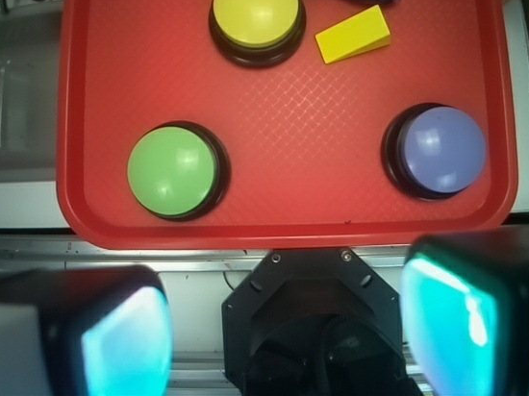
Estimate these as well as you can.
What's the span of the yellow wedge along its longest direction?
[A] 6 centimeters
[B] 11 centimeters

A

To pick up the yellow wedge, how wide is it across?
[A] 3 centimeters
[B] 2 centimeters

A

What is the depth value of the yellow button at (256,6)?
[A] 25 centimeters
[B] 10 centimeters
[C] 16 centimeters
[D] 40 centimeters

A

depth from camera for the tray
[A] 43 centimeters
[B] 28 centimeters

B

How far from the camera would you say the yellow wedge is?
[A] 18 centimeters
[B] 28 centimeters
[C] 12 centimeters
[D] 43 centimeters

B

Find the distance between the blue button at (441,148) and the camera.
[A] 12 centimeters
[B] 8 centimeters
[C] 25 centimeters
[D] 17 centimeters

C

